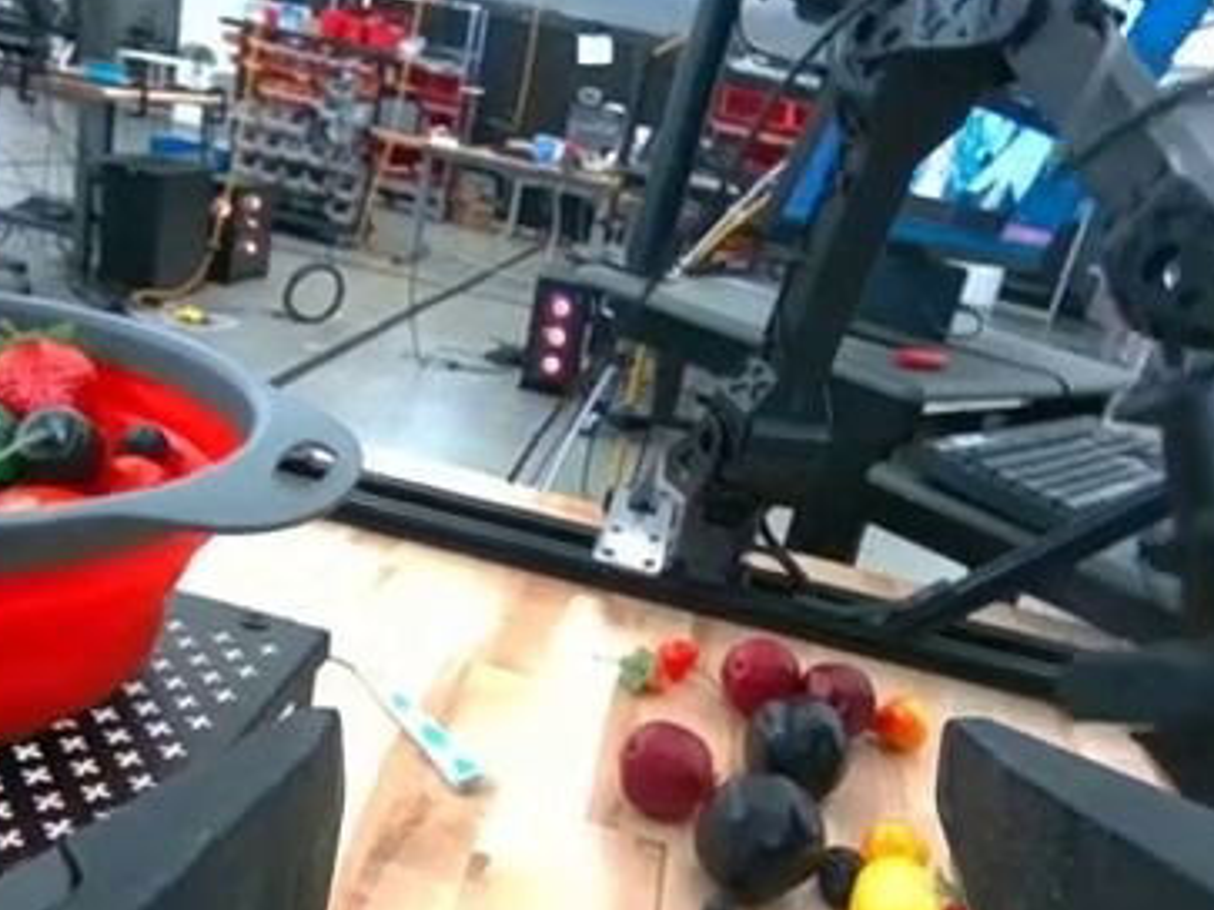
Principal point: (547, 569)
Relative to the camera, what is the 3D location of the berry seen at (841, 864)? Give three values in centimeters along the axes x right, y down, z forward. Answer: (13.7, 13.8, 50.4)
